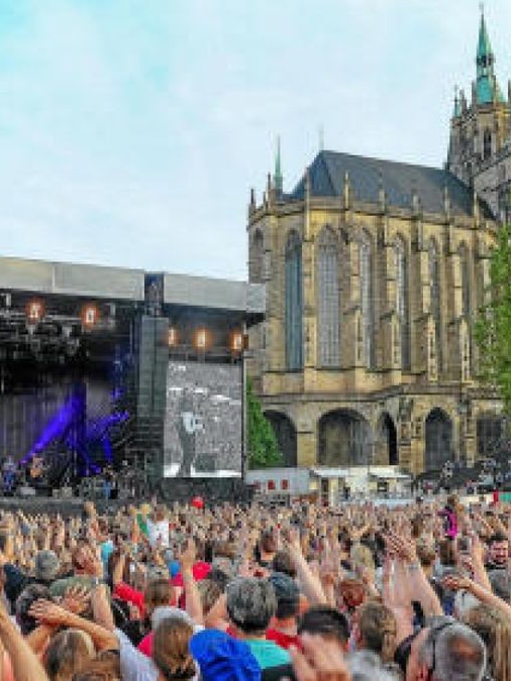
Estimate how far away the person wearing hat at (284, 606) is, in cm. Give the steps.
Edge pixels: (283, 573), (283, 648)
Physical size ≈ 31.5 cm
Apparent size = 648 - 573 = 75 px
Focal length ≈ 870 px
Depth = focal length * physical size / apparent size = 870 * 31.5 / 75 = 365.4 cm
